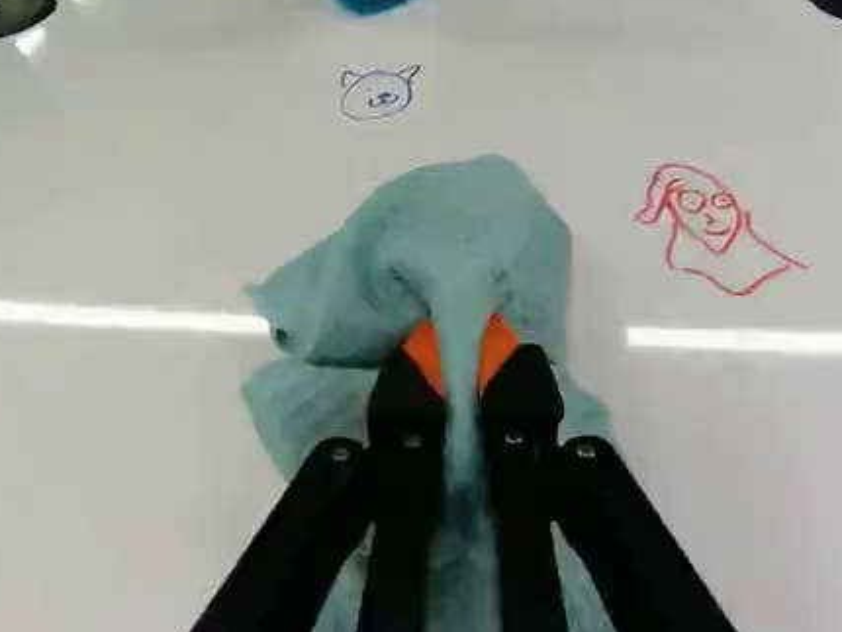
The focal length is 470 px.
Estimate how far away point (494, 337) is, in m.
0.151
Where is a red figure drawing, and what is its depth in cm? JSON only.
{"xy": [719, 229], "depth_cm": 28.4}
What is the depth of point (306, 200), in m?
0.308
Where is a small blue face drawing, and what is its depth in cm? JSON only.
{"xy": [380, 92], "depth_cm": 37.1}
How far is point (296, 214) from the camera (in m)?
0.301
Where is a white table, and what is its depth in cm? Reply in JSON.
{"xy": [71, 451], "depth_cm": 21.5}
